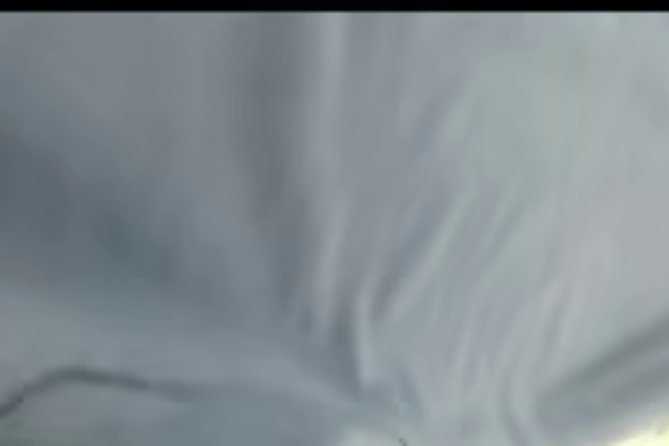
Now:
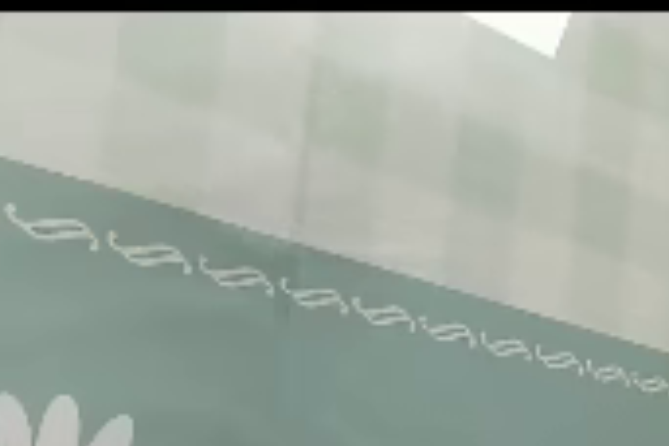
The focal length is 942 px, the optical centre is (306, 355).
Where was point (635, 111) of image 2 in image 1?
out of view
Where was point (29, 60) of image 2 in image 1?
out of view
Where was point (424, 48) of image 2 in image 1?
out of view
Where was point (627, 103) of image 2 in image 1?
out of view
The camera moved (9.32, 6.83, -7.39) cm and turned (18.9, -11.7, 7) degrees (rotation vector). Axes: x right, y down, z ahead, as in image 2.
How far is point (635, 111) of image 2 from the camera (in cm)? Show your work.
Match in image 1: out of view, so can't triangulate
Depth by eye ~ 47.6 cm
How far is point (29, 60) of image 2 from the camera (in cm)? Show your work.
Match in image 1: out of view, so can't triangulate
Depth by eye ~ 30.4 cm
